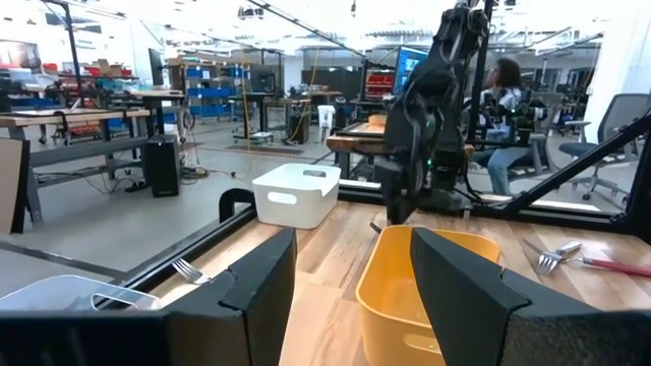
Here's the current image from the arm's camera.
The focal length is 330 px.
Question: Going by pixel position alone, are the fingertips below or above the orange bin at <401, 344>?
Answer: above

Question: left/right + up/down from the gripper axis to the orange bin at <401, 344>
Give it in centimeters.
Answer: right 5.0, down 16.0

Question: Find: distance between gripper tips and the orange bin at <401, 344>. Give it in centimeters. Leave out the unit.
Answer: 20.3

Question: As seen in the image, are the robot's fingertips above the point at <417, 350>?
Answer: yes

